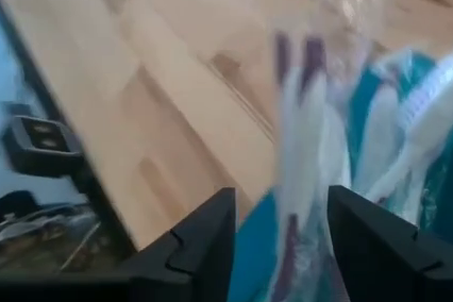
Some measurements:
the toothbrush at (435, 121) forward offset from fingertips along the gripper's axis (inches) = 1
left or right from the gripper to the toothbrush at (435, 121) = right
